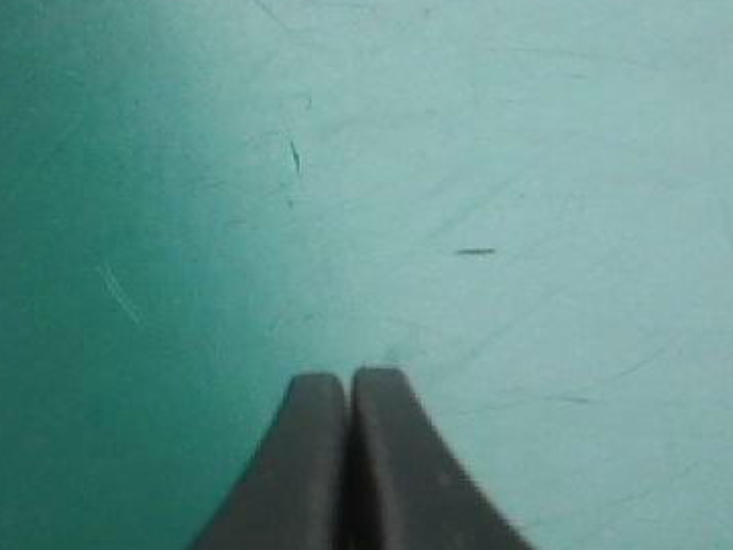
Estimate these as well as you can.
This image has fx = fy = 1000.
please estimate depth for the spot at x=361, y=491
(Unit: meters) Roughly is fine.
0.10 m.
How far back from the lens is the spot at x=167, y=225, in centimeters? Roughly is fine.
25 cm.
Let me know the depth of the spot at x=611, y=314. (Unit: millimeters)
235 mm.
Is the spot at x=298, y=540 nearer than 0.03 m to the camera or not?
No.
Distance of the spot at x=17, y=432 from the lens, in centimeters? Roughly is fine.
23 cm.
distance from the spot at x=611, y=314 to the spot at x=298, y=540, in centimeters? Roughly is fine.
16 cm.
